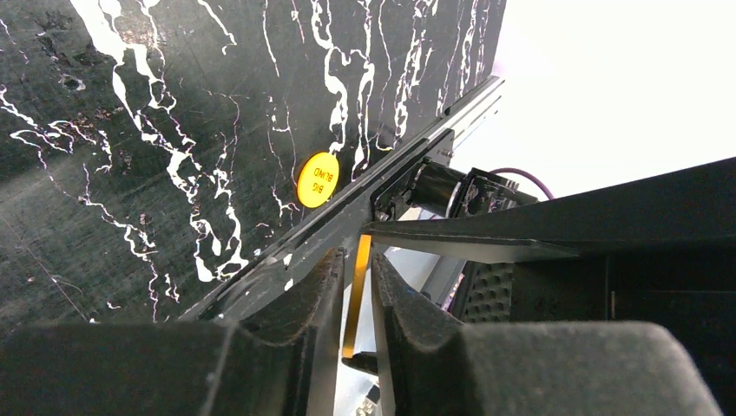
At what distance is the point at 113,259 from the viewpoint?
20.0 cm

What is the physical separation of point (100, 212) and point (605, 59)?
63.9cm

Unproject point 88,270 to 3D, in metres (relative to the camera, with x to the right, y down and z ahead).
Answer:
(-0.140, 0.031, 0.191)

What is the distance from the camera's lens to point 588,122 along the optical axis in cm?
60.0

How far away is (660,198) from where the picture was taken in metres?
0.109

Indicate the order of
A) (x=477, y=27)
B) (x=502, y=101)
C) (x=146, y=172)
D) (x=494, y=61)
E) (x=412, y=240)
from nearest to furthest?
(x=412, y=240)
(x=146, y=172)
(x=477, y=27)
(x=494, y=61)
(x=502, y=101)

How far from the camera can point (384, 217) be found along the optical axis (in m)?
0.448

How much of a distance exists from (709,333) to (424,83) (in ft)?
1.191

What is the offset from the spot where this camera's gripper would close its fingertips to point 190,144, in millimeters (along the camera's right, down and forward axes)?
(-94, -56, 62)

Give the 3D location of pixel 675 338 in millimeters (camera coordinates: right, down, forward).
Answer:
(95, 38, 112)

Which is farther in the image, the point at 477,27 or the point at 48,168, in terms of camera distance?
the point at 477,27

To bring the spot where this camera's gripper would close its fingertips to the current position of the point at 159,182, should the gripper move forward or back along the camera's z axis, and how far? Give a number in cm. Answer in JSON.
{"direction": "forward", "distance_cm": 5.6}

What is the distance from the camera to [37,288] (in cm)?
17.5

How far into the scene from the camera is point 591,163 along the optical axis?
63.3cm

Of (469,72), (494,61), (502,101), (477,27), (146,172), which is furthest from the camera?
(502,101)

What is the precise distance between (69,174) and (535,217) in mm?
196

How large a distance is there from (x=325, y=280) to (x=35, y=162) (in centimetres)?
14.1

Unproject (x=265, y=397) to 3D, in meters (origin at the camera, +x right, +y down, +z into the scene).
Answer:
(-0.011, 0.022, 0.044)

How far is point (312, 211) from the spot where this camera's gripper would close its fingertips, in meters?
0.195

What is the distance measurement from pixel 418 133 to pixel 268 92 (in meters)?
0.250

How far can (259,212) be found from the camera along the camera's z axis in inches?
11.06

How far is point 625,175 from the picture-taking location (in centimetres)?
61.3

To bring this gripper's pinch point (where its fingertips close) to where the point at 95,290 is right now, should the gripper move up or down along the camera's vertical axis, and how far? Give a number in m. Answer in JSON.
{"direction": "down", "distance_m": 0.025}

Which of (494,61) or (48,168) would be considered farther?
(494,61)

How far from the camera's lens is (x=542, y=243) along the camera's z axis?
0.410 ft

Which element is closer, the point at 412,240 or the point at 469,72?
the point at 412,240

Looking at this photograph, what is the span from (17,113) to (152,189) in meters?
0.067
